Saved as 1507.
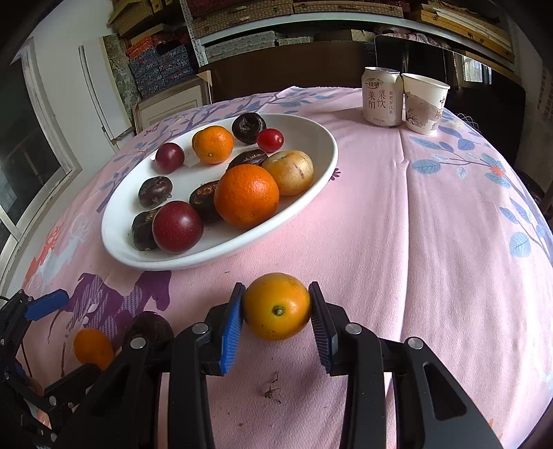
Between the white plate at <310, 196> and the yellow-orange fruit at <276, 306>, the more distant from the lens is the white plate.
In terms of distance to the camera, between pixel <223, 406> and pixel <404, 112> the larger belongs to pixel <404, 112>.
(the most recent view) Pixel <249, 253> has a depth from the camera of 0.157 m.
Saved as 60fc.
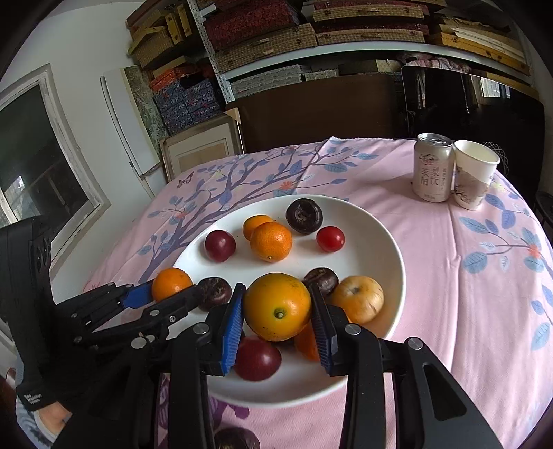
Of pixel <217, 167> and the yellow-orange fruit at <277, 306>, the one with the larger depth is pixel <217, 167>.
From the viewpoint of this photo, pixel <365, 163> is 0.369 m away.
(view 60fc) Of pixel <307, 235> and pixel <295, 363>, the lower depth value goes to pixel <295, 363>.
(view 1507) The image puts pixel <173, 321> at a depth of 0.131 m.
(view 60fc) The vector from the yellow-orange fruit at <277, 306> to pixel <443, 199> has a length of 0.294 m.
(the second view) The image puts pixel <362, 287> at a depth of 0.155 m.
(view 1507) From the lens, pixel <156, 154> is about 0.235 m away.
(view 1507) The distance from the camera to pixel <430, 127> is 0.217 m.
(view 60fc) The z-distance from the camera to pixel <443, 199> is 0.240 m.
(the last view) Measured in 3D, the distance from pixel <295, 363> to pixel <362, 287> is 0.083 m.
